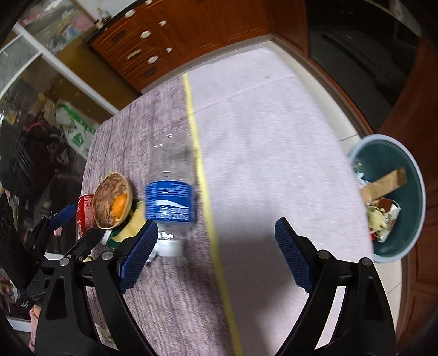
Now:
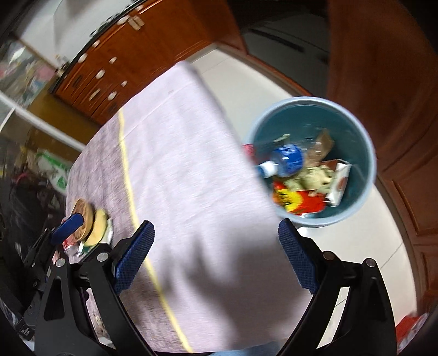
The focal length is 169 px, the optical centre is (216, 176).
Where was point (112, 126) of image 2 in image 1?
[171, 93]
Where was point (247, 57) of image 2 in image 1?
[307, 60]
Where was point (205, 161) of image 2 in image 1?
[323, 182]
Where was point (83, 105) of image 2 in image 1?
[119, 62]
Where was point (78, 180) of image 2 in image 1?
[108, 146]
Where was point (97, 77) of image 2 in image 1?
[141, 36]
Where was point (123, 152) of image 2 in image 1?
[193, 131]
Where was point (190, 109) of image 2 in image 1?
[301, 109]
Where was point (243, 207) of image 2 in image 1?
[353, 241]
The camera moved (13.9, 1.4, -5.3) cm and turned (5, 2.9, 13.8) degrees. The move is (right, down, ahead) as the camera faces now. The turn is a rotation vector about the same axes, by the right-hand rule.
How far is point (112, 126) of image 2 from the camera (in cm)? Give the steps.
Match in image 1: (171, 93)
Lens distortion: too large to triangulate
Estimated depth ≈ 39.9 cm
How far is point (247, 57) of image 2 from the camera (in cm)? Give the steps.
Match in image 1: (307, 60)
Lens distortion: too large to triangulate
Estimated depth ≈ 85.9 cm
